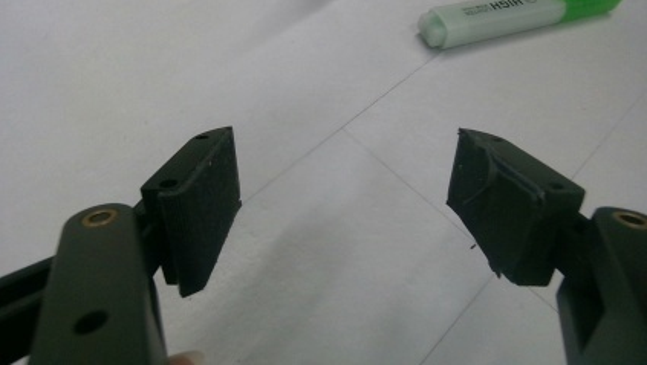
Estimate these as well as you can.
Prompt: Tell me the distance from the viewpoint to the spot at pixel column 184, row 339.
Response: 120 mm.

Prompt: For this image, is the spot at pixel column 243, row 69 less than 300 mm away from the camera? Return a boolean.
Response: True

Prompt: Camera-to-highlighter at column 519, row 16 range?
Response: 186 mm.

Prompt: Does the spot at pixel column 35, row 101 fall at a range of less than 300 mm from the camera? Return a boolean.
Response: True

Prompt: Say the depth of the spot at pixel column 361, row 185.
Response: 150 mm.

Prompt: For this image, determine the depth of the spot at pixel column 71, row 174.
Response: 153 mm.

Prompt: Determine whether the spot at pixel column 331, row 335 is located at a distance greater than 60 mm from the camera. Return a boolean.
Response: True

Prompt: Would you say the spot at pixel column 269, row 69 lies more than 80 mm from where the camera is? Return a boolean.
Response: True

